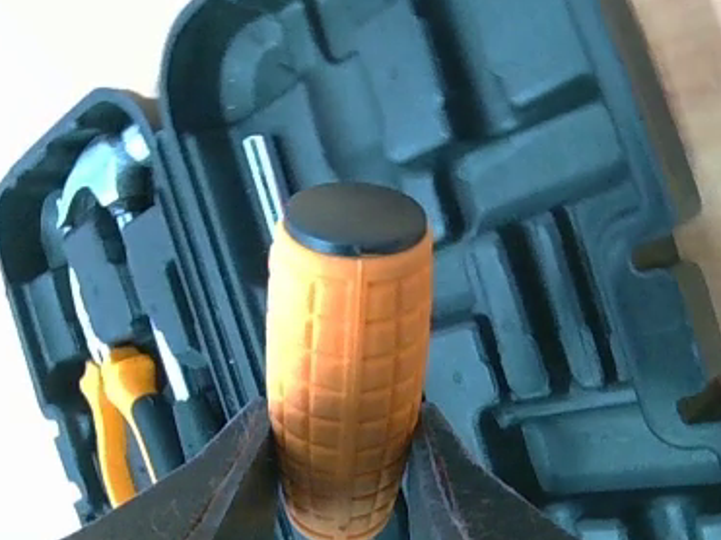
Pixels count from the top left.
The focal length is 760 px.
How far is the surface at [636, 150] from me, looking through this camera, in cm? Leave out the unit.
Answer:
15.2
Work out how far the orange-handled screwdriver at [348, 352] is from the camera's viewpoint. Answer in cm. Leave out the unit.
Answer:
11.0
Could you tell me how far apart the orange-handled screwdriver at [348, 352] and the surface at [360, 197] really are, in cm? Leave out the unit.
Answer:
2.4
